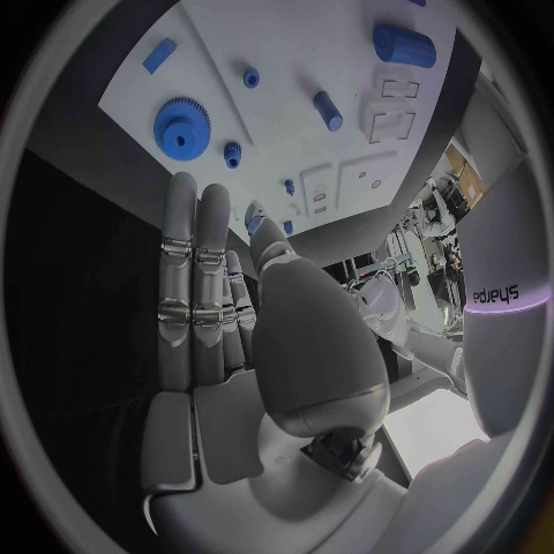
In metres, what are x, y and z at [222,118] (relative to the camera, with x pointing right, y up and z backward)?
(-0.053, 0.133, -0.125)

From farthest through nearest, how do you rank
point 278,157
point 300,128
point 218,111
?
point 278,157, point 300,128, point 218,111

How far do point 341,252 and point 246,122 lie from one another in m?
0.538

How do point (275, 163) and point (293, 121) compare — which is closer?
point (293, 121)

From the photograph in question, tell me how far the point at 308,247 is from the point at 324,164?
28.6cm

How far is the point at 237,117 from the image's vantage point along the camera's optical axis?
0.128 metres

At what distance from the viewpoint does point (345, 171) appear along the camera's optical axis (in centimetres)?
21.3

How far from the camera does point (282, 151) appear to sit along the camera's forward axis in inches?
6.91

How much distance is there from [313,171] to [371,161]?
0.099 m

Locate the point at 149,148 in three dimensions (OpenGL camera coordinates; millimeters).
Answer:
(-141, 118, -120)

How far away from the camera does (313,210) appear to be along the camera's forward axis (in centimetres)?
29.5

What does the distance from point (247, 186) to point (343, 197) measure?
18.7 cm

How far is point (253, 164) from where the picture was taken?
0.188m

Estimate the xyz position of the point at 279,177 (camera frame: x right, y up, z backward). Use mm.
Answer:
(11, 121, -217)

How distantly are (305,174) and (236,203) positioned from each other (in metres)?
0.119

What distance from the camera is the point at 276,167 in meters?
0.200

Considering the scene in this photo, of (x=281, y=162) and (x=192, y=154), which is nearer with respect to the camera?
(x=192, y=154)

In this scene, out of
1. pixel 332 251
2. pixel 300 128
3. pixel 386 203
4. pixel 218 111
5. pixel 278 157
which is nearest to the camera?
pixel 218 111

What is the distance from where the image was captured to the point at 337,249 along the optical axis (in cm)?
55.2

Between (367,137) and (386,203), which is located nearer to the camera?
(367,137)

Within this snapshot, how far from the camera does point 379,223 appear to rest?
1.366ft

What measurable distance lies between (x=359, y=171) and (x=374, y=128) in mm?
83

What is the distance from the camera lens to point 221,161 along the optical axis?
0.171 m
